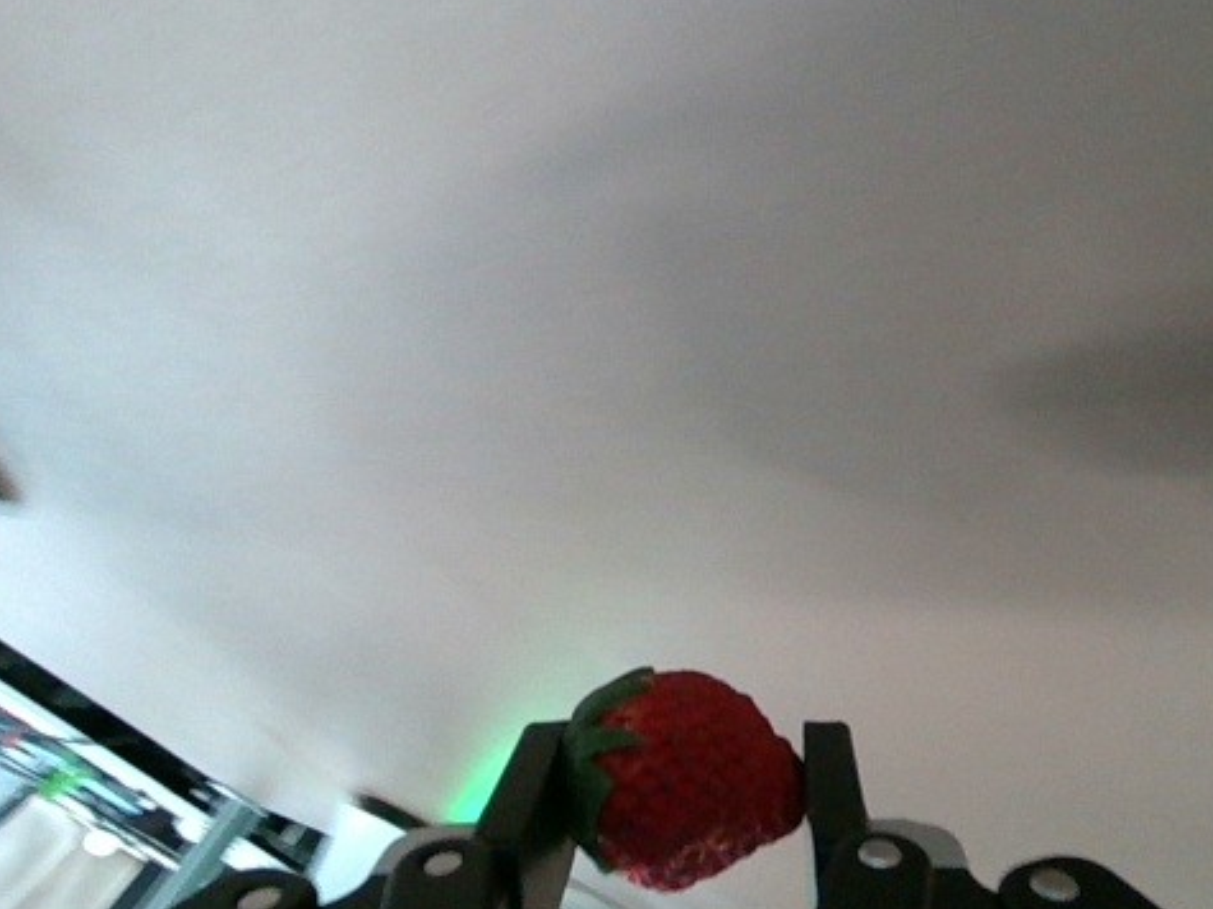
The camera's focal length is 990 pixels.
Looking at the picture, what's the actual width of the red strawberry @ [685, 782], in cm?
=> 3.3 cm
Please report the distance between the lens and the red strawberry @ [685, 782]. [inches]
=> 5.5 in
